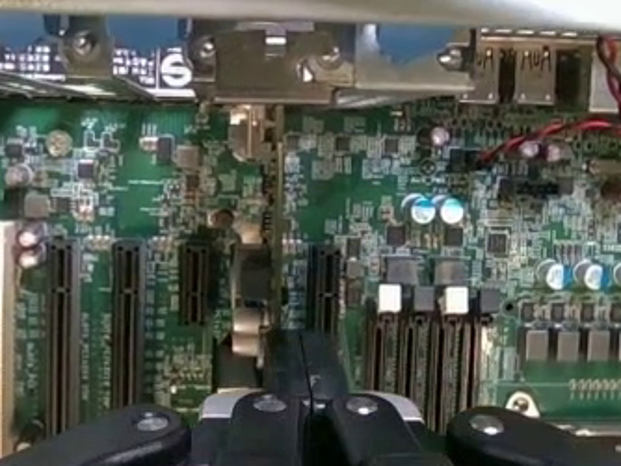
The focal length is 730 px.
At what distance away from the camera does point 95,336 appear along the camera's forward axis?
0.23 meters

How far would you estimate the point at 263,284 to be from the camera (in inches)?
7.36

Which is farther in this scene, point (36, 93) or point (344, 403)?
point (36, 93)

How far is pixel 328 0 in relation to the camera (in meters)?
0.08

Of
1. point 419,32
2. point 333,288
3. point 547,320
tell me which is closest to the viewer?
point 419,32

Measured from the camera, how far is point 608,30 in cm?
8.5

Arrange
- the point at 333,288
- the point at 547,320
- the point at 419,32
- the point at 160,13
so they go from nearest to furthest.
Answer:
the point at 160,13
the point at 419,32
the point at 333,288
the point at 547,320

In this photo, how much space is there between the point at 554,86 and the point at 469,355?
0.293ft

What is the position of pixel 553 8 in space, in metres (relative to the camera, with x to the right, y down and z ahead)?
(0.027, -0.025, 0.082)

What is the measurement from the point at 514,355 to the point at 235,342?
0.11 m

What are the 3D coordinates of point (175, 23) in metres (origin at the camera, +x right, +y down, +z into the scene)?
(-0.020, -0.031, 0.105)

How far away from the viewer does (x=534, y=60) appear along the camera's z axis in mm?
223

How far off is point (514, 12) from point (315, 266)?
15.6cm

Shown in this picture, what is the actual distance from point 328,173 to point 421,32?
12.7 cm

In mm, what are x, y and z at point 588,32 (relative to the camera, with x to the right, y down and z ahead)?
(32, -23, 85)

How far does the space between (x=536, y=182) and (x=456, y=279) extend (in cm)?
3.9

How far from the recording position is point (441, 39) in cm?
11.1

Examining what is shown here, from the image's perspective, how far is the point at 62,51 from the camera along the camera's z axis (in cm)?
11.5

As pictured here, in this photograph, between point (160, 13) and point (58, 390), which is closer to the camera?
point (160, 13)

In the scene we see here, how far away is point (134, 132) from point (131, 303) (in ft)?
0.17

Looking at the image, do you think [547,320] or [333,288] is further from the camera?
[547,320]

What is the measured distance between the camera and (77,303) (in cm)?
22.5

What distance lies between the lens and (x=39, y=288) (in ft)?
0.74
